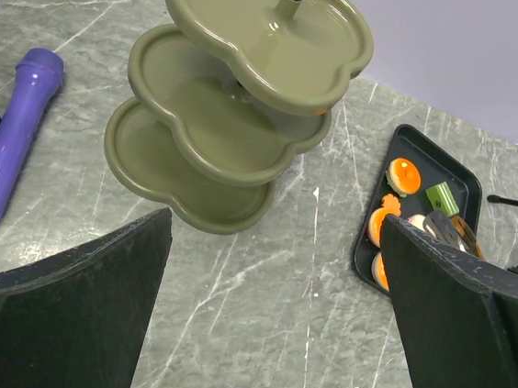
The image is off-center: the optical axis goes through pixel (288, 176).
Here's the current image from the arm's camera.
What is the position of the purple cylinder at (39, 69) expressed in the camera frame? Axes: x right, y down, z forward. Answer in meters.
(-0.303, -0.131, 0.432)
